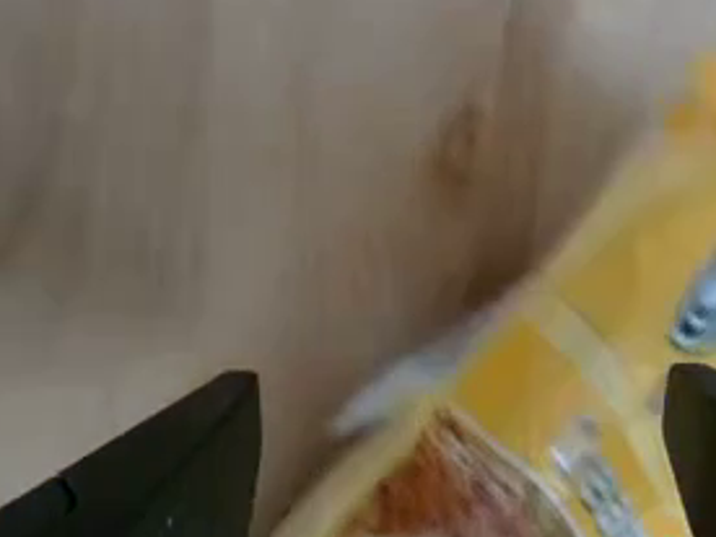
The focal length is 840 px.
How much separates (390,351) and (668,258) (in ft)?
0.166

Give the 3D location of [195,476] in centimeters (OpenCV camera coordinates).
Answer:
(-1.5, 2.0, 8.1)

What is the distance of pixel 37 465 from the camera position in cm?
12.2

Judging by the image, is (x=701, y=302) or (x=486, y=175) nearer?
(x=701, y=302)

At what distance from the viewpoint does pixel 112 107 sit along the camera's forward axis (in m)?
0.104

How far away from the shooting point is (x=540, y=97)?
135mm

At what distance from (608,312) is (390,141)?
4.0cm

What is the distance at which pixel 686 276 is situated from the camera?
0.114 metres

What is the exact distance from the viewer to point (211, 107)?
4.31 inches

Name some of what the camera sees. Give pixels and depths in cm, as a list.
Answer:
- yellow ramen packet [634,499]: 11.9 cm

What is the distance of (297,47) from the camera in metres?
0.111

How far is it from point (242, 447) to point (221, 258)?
0.033m

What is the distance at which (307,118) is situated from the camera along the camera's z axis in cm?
11.7

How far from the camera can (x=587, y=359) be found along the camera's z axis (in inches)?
4.47

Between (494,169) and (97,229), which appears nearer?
(97,229)

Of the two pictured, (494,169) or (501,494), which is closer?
(501,494)

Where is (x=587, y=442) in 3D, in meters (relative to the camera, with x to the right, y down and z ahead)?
(0.032, 0.024, 0.116)
